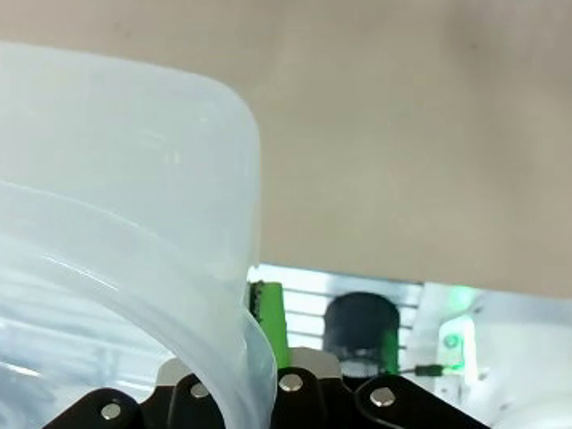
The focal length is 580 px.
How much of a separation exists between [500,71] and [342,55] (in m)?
0.090

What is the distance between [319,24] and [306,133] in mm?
66

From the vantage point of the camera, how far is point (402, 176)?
1.138 ft

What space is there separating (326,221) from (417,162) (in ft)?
0.231

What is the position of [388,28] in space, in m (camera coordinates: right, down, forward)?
(0.056, -0.099, 0.298)

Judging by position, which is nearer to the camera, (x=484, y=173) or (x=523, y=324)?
(x=484, y=173)

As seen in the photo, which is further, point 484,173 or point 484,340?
point 484,340

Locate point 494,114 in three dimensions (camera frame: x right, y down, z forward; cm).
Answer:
(12.0, -5.6, 31.7)

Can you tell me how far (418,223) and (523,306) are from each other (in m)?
0.229

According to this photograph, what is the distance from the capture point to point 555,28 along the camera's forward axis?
0.284 metres

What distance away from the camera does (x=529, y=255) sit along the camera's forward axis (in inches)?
14.40

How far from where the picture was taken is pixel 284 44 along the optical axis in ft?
1.020

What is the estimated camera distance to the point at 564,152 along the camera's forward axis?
1.061 ft

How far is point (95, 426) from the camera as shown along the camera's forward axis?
0.320ft

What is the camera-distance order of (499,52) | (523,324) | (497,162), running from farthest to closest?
(523,324) > (497,162) > (499,52)

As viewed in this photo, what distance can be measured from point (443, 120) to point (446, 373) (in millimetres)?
321

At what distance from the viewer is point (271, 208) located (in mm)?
371

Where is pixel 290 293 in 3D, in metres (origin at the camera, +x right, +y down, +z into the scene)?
(0.006, 0.083, 0.604)

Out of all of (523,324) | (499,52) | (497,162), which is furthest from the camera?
(523,324)

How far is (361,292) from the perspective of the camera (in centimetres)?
58.9

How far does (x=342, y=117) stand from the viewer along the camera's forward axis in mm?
331

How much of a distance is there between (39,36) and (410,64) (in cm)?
22.2

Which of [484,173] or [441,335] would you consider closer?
[484,173]
